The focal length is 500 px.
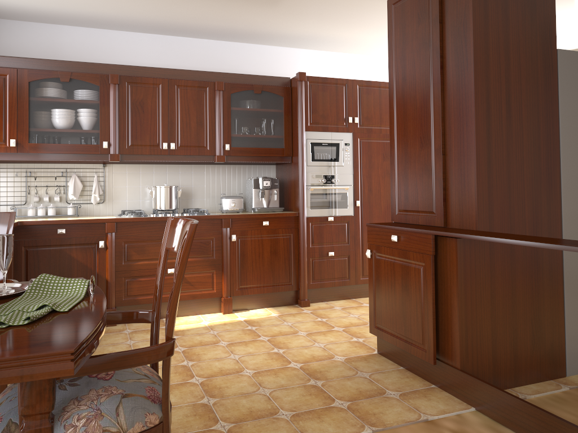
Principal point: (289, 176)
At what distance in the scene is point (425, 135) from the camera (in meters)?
2.79

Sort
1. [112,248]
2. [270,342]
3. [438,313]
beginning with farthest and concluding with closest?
1. [112,248]
2. [270,342]
3. [438,313]

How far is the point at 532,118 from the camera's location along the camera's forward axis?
2601mm

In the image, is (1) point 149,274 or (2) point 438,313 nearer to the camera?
(2) point 438,313

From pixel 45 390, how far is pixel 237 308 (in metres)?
3.43

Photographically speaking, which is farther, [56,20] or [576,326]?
[56,20]

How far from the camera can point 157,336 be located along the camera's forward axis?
1316mm

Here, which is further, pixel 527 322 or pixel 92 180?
pixel 92 180

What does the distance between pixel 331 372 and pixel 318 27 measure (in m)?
2.93

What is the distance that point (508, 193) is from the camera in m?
2.53

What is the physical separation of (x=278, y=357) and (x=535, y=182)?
5.78 ft

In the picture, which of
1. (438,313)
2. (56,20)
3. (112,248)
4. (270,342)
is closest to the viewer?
(438,313)

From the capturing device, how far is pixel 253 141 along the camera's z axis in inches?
172

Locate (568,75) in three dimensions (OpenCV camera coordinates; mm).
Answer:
(1514, -550, 2707)

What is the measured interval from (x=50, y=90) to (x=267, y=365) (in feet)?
8.52

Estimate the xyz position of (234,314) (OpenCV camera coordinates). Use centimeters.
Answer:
(-44, 112, 405)

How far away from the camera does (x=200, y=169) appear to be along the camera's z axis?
4.65 metres

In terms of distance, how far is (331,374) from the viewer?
2.72 m

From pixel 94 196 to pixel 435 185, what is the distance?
9.46 ft

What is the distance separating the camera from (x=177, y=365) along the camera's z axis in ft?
9.47

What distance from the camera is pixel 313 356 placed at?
9.88ft

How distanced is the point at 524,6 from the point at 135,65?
3204 mm

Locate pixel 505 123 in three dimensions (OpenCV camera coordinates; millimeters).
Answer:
(1098, -269, 2532)
